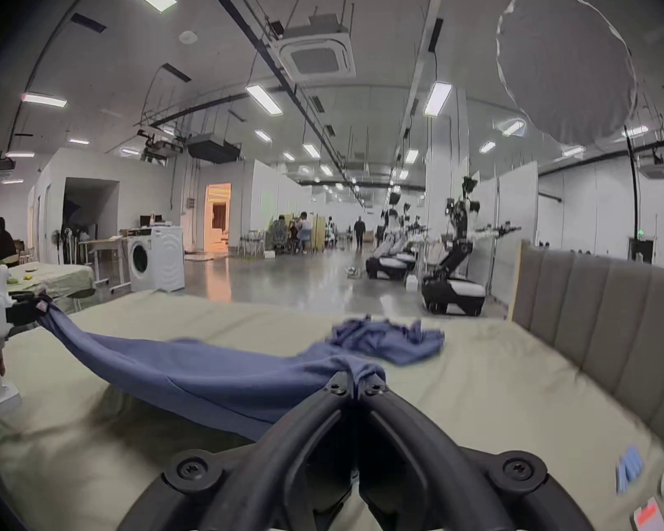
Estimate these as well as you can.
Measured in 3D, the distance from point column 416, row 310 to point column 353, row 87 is 660.0 cm.
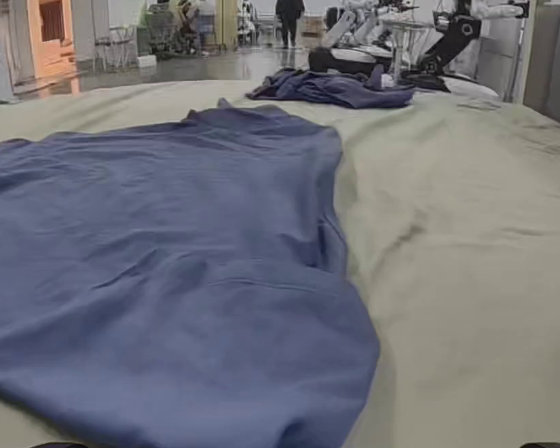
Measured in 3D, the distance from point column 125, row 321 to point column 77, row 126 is 61.0 cm.
